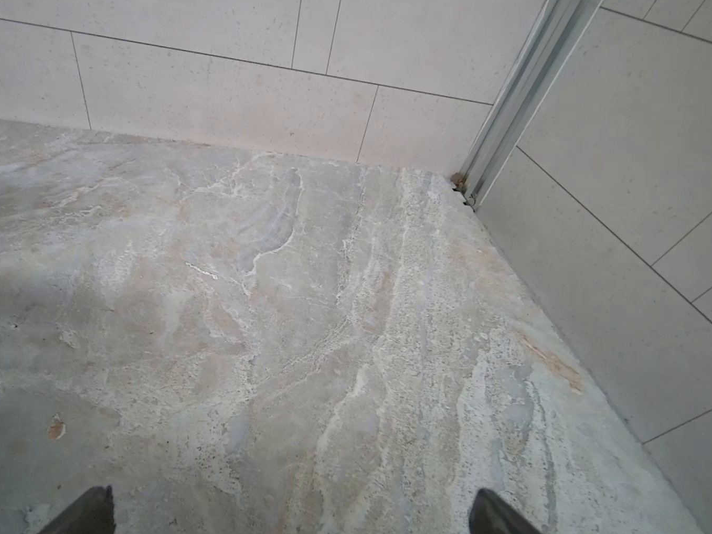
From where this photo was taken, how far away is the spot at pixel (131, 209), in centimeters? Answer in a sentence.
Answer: The spot at pixel (131, 209) lies at roughly 26.6 cm from the camera.
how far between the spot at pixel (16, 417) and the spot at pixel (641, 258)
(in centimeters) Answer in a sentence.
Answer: The 3D distance between the spot at pixel (16, 417) and the spot at pixel (641, 258) comes to 42.3 cm.
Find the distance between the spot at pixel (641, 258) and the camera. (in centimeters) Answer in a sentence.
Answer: The estimated depth of the spot at pixel (641, 258) from the camera is 32.1 cm.
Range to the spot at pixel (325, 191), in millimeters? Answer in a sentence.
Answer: From the lens, the spot at pixel (325, 191) is about 375 mm away.
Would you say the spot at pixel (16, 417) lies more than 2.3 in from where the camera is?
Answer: Yes
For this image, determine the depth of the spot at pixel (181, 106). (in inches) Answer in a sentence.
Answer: Relative to the camera, the spot at pixel (181, 106) sits at a depth of 14.2 in.
